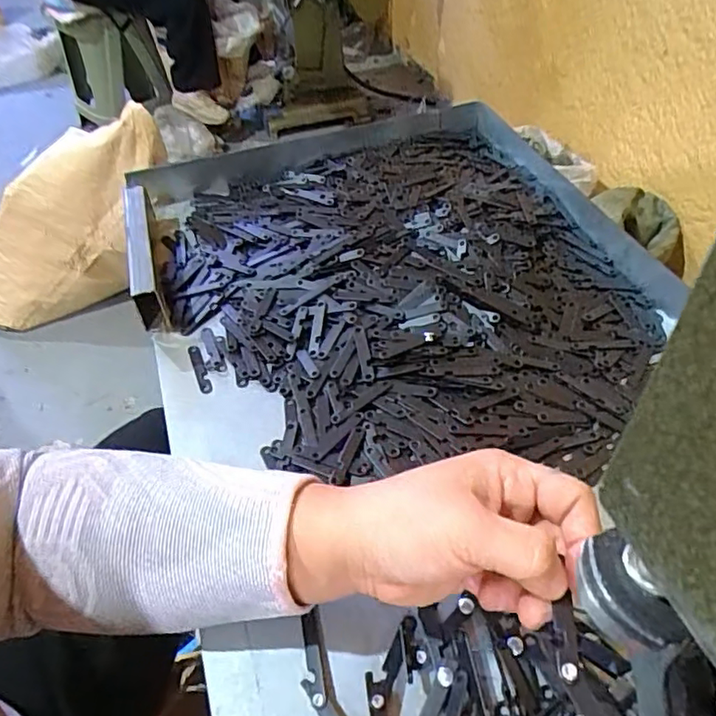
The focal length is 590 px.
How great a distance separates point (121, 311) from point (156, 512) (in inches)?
57.05

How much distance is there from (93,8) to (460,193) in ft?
7.385

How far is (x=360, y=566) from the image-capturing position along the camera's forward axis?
26.4 cm

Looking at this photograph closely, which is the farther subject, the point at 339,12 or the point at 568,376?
the point at 339,12

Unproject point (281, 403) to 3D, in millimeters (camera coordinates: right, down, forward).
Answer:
(-55, 33, 433)

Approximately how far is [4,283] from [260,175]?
1307mm

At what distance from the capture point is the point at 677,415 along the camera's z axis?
0.081 metres

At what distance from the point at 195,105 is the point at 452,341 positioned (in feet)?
7.238

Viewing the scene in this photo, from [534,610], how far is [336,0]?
2.532m

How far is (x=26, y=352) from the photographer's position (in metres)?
1.633

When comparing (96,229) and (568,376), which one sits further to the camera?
(96,229)

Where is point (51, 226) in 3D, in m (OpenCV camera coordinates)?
(-0.817, -0.351, 1.603)

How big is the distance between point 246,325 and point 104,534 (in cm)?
22.0

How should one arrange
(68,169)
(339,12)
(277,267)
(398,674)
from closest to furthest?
(398,674), (277,267), (68,169), (339,12)

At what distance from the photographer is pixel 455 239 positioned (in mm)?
520

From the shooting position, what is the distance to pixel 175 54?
2.325 metres

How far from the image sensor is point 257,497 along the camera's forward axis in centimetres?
28.7

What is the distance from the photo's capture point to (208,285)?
20.45 inches

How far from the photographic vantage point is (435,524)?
246mm

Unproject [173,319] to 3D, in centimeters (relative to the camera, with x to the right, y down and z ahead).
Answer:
(-15.3, -3.2, 49.9)

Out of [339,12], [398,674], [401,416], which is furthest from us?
[339,12]

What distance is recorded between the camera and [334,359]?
44.8cm
